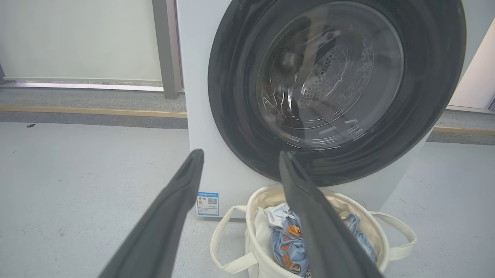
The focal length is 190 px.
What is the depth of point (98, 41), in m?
1.239
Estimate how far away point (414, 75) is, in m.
0.369
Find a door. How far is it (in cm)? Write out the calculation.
Pixel: (232, 96)
Endpoints: (209, 93), (452, 93)
Size in pixels = 452 - 209 = 243 px
Actual size ≈ 48.0 cm
Depth = focal length × actual size / size in pixels = 190 × 48.0 / 243 = 37.5 cm
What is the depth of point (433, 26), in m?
0.314
